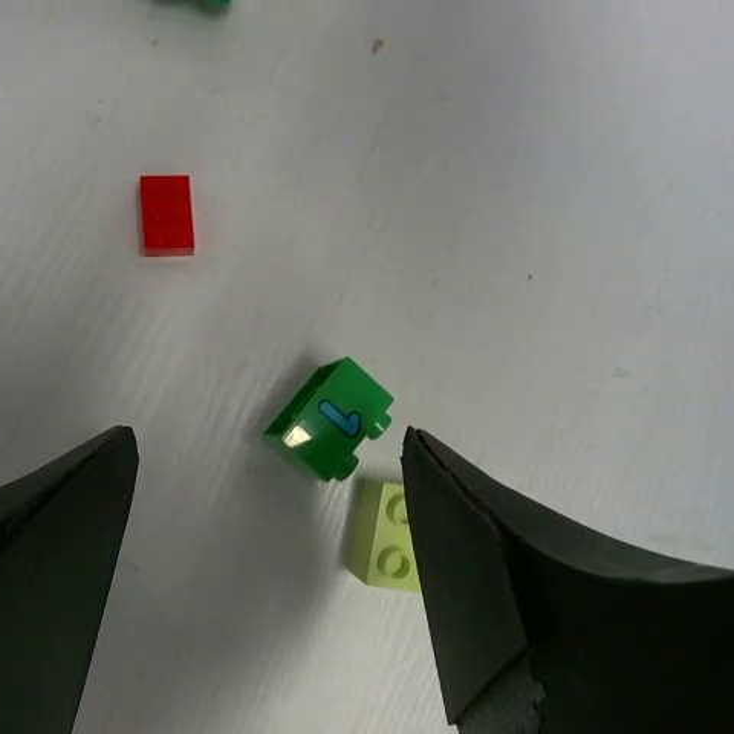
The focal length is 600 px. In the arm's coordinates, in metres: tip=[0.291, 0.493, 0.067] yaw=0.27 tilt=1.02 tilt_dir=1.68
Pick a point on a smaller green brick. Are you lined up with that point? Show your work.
Smaller green brick: pixel (379, 557)
Spot straight below the gripper: (240, 442)
Gap right in the image: about 0.041 m
Gap up in the image: about -0.034 m
Image right, in the arm's axes = (cos(yaw), sin(yaw)) = (cos(0.27), sin(0.27)) = (0.964, 0.267)
Image up, in the arm's axes = (-sin(yaw), cos(yaw)) = (-0.267, 0.964)
Move = gap right * image right + gap up * image up = 0.041 * (0.964, 0.267) + (-0.034) * (-0.267, 0.964) = (0.049, -0.022) m
New position = tip + move = (0.291, 0.493) + (0.049, -0.022) = (0.340, 0.471) m
Length of the move = sqrt(0.049^2 + (-0.022)^2) = 0.054 m
Lined up (within 0.02 m)? 0.054 >= 0.02, so no
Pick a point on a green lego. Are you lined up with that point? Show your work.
Green lego: pixel (340, 409)
Spot straight below the gripper: (240, 442)
Gap right in the image: about 0.025 m
Gap up in the image: about 0.010 m
Image right, in the arm's axes = (cos(yaw), sin(yaw)) = (cos(0.27), sin(0.27)) = (0.964, 0.267)
Image up, in the arm's axes = (-sin(yaw), cos(yaw)) = (-0.267, 0.964)
Move = gap right * image right + gap up * image up = 0.025 * (0.964, 0.267) + 0.010 * (-0.267, 0.964) = (0.021, 0.016) m
New position = tip + move = (0.291, 0.493) + (0.021, 0.016) = (0.312, 0.509) m
Length of the move = sqrt(0.021^2 + 0.016^2) = 0.026 m
Lined up (within 0.02 m)? 0.026 >= 0.02, so no
